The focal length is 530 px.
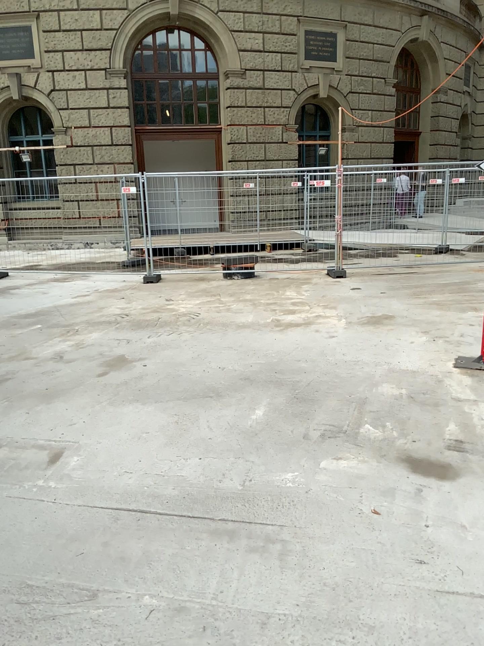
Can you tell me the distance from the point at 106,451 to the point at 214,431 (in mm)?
670

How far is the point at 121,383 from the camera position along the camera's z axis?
14.0 ft

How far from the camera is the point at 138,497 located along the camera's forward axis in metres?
2.61

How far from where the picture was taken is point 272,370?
4.53 metres

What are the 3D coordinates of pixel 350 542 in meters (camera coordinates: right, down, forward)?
(0.45, 0.93, 2.24)

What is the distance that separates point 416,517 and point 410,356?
2.64 meters

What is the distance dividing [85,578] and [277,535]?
79cm

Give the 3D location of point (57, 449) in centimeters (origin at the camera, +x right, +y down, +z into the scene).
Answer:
(-109, 75, 315)

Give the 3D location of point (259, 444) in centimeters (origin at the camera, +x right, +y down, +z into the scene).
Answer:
(10, 73, 317)

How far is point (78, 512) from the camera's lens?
8.20 ft

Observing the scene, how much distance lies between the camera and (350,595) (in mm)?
1945

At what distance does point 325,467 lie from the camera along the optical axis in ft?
9.45

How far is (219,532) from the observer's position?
2.33m

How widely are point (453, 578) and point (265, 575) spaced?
718mm

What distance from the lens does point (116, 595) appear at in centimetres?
197

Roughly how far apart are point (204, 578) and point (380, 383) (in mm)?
2506

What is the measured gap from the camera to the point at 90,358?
491 centimetres
